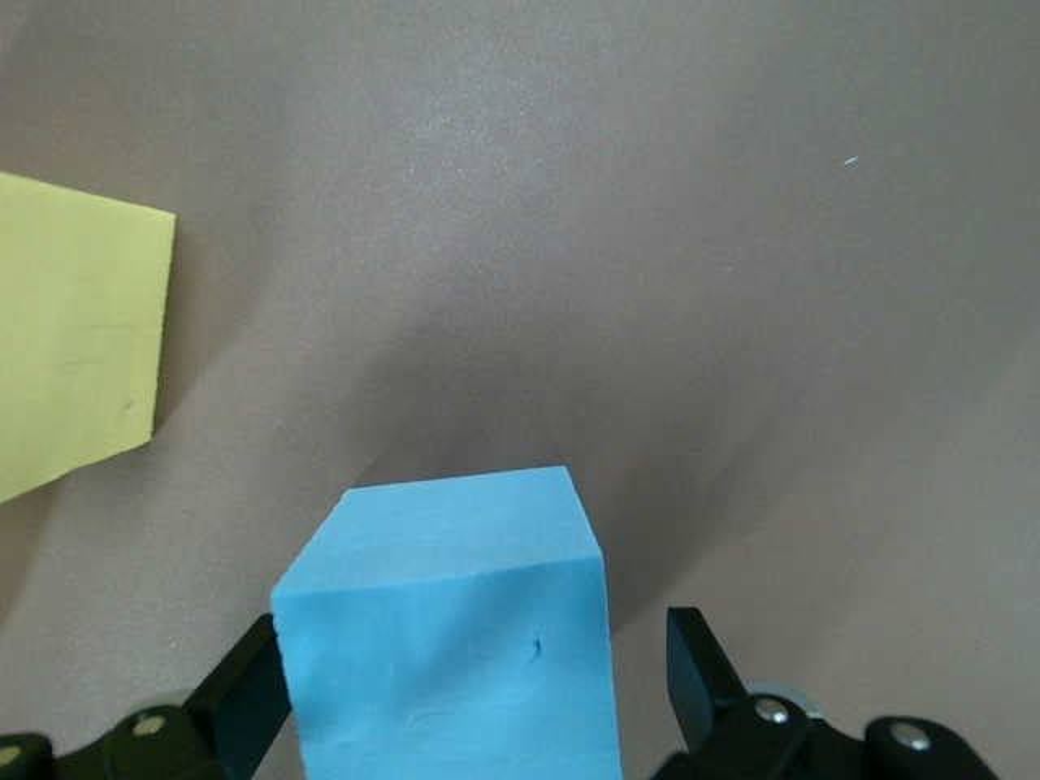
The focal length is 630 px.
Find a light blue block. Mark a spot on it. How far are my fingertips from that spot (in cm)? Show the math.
Where the fingertips would meet: pixel (482, 621), depth ≈ 16.4 cm
Light blue block: pixel (442, 624), depth ≈ 11.1 cm
Forward = object depth - fingertip depth = 11.1 - 16.4 = -5.3 cm
Right of the fingertips ≈ -0.4 cm
Down from the fingertips ≈ -1.9 cm
Total distance = √(forward² + right² + down²) = √((-5.3)² + (-0.4)² + (-1.9)²) = 5.6 cm
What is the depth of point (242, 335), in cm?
16.0
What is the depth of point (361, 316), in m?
0.160
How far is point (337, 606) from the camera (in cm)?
11.1
